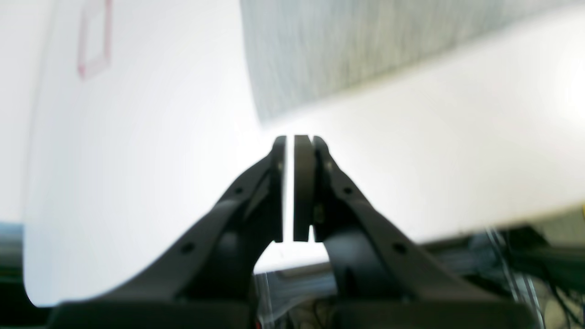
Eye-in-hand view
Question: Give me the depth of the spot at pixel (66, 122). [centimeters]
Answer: It's about 46.6 cm away.

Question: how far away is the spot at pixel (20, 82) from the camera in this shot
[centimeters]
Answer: Maybe 51.5 cm.

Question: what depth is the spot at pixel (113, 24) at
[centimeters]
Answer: 46.9 cm, roughly.

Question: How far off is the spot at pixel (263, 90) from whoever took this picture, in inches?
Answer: I'd say 10.8 in.

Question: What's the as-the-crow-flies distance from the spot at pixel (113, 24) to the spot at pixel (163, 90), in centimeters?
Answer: The distance is about 25.5 cm.

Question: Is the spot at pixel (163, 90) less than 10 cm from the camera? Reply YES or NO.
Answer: NO

